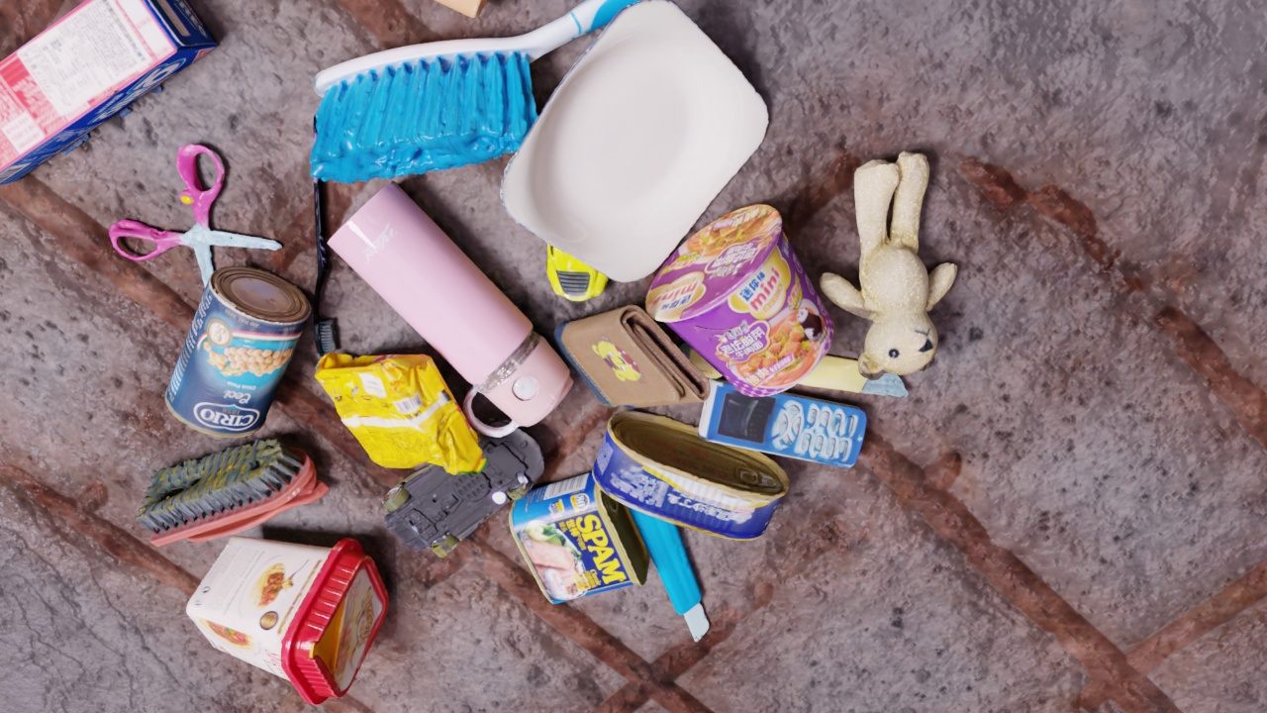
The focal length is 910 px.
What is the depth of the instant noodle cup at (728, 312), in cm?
63.4
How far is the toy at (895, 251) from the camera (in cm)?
63.2
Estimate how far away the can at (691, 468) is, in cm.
70.7
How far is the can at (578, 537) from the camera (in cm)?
74.9
